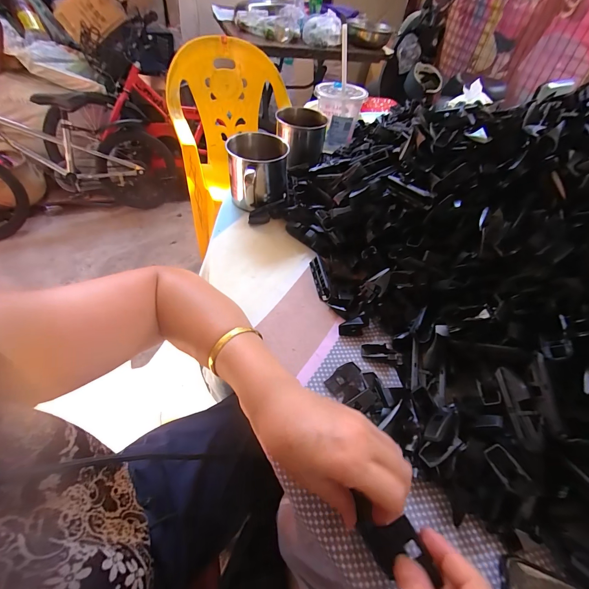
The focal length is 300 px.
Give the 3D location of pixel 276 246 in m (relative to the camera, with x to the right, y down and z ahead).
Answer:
(-0.026, -0.070, 0.440)

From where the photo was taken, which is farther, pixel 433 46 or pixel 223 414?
pixel 433 46

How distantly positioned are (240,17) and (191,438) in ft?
6.127

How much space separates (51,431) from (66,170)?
1.583 meters

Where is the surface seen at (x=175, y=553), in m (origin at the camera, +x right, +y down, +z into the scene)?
(-0.158, 0.344, 0.399)

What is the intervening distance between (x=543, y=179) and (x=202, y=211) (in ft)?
3.744

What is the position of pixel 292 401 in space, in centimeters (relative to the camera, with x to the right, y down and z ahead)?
(-0.2, 8.5, 23.8)

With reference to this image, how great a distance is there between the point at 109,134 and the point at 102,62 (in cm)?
31.0

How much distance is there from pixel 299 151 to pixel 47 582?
594 millimetres

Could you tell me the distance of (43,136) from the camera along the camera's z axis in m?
1.285

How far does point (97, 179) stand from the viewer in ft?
4.697

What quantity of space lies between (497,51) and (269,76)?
5.841 ft

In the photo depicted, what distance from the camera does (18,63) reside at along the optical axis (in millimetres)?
1279

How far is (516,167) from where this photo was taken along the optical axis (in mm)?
331

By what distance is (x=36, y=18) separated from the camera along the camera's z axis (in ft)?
4.463

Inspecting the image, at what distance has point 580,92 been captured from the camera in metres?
0.324

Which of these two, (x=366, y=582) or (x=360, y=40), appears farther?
(x=360, y=40)

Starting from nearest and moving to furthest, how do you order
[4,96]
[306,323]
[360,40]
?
[306,323] < [4,96] < [360,40]

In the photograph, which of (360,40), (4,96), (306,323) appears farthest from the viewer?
(360,40)

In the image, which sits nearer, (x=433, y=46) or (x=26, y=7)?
(x=26, y=7)

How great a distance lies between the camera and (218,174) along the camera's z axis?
4.314ft

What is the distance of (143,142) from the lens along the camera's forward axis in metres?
1.534

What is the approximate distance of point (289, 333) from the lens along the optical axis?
0.352 m
